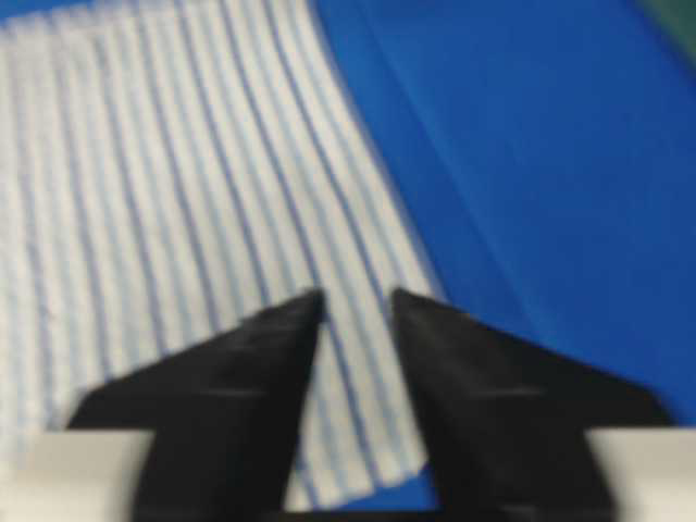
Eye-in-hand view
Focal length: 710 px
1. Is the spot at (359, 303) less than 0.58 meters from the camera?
Yes
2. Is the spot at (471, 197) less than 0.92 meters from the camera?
Yes
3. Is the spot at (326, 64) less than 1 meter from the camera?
Yes
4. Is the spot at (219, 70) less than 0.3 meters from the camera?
No
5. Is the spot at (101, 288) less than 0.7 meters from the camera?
Yes
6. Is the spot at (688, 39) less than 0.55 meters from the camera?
Yes
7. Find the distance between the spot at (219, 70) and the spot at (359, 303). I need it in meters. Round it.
0.19 meters
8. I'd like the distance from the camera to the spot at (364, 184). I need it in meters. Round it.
0.38 meters
